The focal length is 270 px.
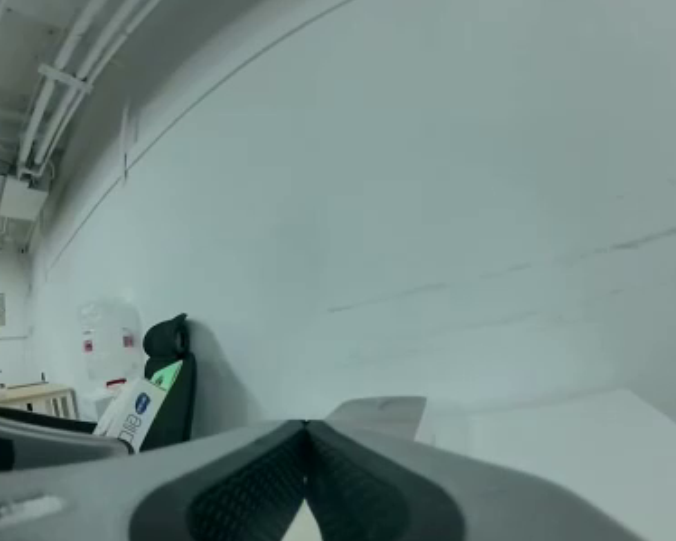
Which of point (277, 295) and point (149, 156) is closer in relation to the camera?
point (277, 295)

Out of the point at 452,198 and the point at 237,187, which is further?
the point at 237,187

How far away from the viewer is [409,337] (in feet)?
2.176

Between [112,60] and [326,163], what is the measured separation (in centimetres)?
271.6

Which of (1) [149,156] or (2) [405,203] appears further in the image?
(1) [149,156]

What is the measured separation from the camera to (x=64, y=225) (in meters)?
1.997

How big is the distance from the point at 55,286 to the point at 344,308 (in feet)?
11.106

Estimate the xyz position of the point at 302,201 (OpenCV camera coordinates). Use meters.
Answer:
(-0.106, -0.212, 0.821)

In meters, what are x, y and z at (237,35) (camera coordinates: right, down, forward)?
(-0.459, -1.164, 1.055)

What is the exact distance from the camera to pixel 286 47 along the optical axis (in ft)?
2.988

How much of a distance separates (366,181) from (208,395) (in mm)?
960

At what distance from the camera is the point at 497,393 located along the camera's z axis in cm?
56.2

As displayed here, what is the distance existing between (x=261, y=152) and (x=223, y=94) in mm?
448

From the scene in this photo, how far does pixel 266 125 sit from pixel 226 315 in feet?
2.318

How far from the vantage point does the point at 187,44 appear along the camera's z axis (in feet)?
4.142

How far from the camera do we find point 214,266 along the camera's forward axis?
0.963m

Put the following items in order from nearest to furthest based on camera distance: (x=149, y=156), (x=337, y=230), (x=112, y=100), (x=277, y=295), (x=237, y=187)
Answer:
(x=337, y=230) → (x=277, y=295) → (x=237, y=187) → (x=149, y=156) → (x=112, y=100)

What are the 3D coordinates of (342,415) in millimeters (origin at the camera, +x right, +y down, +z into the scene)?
(14, 300, 526)

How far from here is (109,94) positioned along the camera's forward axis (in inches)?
69.35

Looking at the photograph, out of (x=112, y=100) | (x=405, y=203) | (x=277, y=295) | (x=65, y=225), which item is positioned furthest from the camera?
(x=65, y=225)

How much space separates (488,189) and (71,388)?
3.329 meters

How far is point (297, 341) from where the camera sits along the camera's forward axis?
795 millimetres

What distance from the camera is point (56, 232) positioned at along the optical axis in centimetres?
215.0
